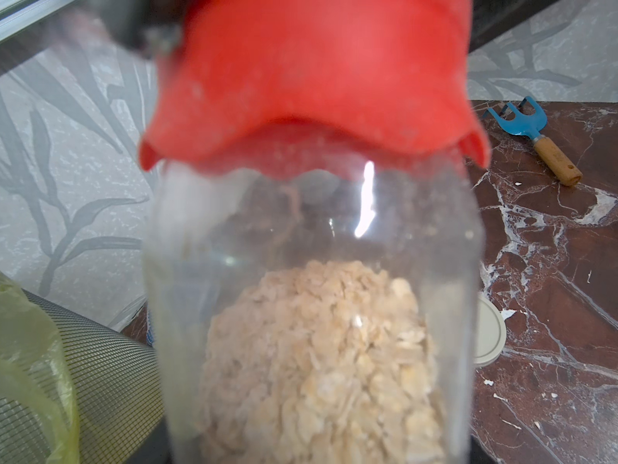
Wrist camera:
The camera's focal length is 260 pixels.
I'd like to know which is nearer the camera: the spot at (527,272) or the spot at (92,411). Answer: spot at (92,411)
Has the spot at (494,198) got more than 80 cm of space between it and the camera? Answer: nope
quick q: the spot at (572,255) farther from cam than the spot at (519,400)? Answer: yep
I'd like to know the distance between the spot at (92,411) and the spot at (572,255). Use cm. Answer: 50.8
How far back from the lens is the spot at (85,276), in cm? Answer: 48.3
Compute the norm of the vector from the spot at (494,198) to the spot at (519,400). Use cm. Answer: 25.8
